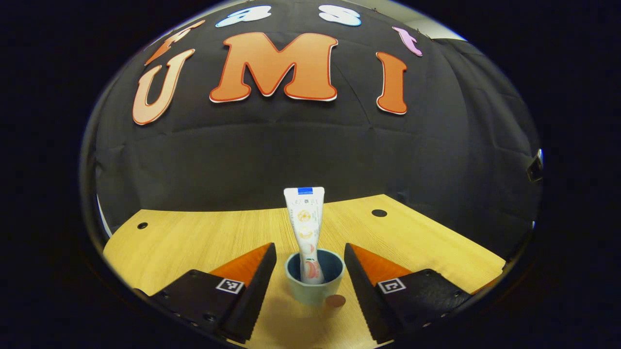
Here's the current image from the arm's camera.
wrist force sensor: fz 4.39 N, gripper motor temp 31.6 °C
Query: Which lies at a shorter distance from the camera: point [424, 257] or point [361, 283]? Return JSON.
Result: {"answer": "point [361, 283]"}
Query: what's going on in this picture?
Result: a gripper's two fingers are on either side of a cup with a white tube in it, on a wooden table in front of a black backdrop with big colorful letters.
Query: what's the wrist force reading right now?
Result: the wrist force sensor reads 4.39 N.
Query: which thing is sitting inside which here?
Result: the white tube is standing in the cup.
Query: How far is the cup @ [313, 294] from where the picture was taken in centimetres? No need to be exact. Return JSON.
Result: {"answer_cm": 16}
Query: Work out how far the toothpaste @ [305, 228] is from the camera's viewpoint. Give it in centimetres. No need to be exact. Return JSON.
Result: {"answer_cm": 19}
